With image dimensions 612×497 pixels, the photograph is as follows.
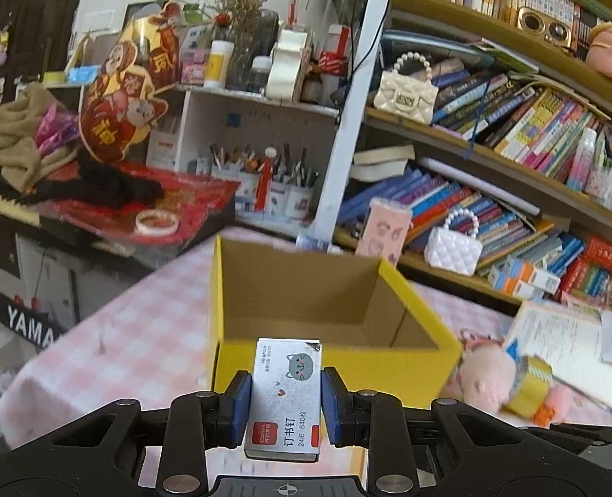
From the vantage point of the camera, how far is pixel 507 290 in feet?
2.49

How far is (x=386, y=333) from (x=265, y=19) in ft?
2.61

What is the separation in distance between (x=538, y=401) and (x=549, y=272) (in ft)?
1.56

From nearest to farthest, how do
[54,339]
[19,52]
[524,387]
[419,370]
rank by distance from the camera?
[419,370], [524,387], [54,339], [19,52]

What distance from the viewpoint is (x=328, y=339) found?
1.639 ft

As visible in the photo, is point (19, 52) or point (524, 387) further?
point (19, 52)

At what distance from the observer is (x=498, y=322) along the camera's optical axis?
27.38 inches

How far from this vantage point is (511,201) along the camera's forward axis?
0.74 metres

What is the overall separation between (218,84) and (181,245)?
1.454 feet

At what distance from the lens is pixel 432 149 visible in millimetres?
803

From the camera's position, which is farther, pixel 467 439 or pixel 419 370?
pixel 419 370

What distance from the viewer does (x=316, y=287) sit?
504mm

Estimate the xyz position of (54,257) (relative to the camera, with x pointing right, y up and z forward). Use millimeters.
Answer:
(-876, -8, 1056)

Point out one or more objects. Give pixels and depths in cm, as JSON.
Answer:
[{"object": "small staple box", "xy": [286, 399], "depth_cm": 13.1}, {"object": "open yellow cardboard box", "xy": [390, 372], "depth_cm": 31.3}, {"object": "pink checked tablecloth", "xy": [142, 339], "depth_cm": 40.2}]

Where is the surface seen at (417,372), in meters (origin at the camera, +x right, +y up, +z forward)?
(0.108, -0.116, 0.323)

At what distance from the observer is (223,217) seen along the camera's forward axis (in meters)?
0.80

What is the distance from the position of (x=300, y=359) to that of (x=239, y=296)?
34.8 cm

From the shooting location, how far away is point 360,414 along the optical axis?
96mm
